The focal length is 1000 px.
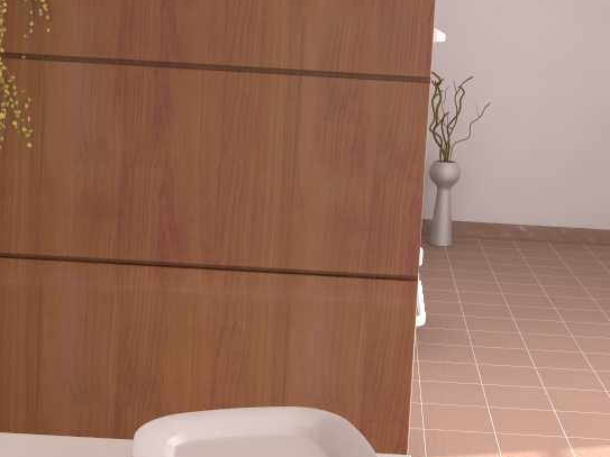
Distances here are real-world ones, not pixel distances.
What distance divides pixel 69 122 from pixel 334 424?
45.0 inches

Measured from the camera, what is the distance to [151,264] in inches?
81.2

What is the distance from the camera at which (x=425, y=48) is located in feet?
6.30

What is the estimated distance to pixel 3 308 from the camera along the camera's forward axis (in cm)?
209

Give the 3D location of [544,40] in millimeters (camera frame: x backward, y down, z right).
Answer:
(-6450, -1244, 1587)

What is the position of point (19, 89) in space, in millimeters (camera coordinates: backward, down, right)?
(-2001, -275, -558)

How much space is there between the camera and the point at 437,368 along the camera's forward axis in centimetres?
396

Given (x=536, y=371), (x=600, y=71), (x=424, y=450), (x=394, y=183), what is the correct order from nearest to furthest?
(x=394, y=183)
(x=424, y=450)
(x=536, y=371)
(x=600, y=71)

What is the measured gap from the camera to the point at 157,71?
6.47 feet

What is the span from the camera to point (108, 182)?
202cm

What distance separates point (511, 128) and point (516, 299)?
1.83 m

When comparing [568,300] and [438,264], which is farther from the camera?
[438,264]

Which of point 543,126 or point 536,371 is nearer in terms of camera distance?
point 536,371

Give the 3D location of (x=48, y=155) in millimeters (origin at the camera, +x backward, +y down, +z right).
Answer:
(-2021, -146, -505)

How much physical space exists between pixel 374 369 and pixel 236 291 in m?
0.32

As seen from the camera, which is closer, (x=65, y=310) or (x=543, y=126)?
(x=65, y=310)

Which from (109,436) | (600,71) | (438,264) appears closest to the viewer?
(109,436)

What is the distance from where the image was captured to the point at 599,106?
650 centimetres

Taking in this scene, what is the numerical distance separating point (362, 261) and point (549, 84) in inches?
191

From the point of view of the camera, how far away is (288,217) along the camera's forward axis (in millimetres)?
2004

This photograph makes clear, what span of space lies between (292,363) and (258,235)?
0.27 metres

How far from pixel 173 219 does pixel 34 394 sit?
1.53 ft

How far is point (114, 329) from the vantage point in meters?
2.08
